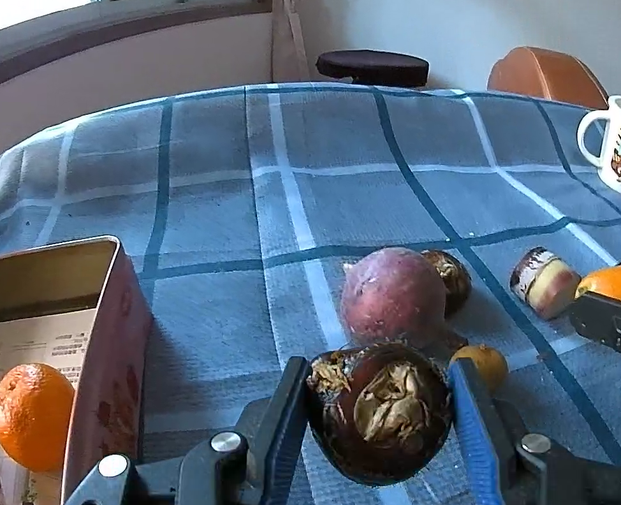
Input: what is distance between the big reddish round fruit @ 394,297 and the checked tablecloth @ 310,183
I need it in inches. Answer in JSON.
Output: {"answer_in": 6.8}
Input: The dark stool @ 373,65 is how far from the camera, in inches? Answer in JSON.
Output: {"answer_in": 73.5}
Input: Which is at a greater distance from the camera, the dark brown shrivelled fruit @ 381,412 or the checked tablecloth @ 310,183? Answer in JSON.
Output: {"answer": "checked tablecloth"}
